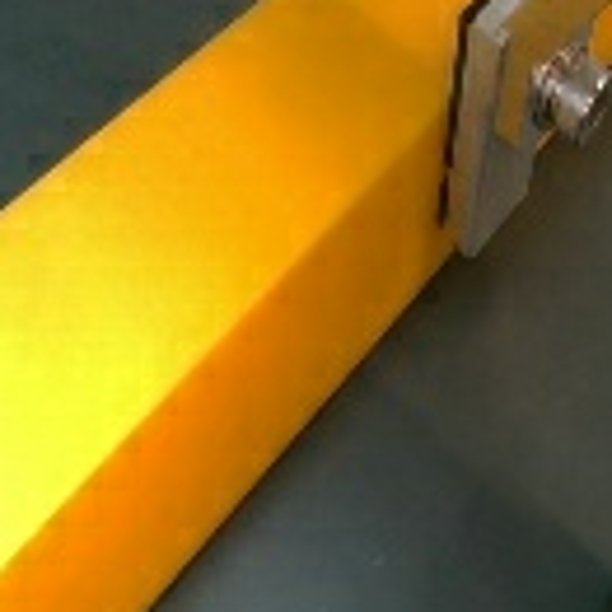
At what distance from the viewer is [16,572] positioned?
0.089 metres

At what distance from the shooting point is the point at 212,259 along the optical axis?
0.341 feet

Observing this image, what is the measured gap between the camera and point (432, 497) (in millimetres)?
129

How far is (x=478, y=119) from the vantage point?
11.1 cm

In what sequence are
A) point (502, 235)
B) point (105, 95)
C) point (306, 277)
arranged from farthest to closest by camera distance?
1. point (105, 95)
2. point (502, 235)
3. point (306, 277)

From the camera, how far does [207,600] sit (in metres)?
0.125

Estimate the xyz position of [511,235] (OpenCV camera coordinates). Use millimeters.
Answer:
(44, -11, 154)

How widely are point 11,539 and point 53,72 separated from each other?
0.125m

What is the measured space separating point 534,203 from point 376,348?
0.045m

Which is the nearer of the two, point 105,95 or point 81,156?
point 81,156

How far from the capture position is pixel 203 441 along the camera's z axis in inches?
4.23

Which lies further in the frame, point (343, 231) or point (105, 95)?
point (105, 95)

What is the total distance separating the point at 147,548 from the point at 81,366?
0.026m

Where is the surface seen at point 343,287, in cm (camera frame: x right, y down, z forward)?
(0.6, -0.2, 11.7)

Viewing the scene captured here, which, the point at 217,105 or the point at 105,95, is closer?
the point at 217,105

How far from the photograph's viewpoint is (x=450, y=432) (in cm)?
13.5

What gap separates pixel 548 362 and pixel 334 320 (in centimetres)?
4.7

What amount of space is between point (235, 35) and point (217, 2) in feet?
0.261

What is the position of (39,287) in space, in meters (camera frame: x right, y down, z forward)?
(-0.036, -0.002, 0.102)

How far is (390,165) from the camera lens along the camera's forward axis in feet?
0.367

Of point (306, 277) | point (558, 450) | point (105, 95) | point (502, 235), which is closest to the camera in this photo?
point (306, 277)

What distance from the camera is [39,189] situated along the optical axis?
11.0cm

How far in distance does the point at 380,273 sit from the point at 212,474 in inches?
1.49
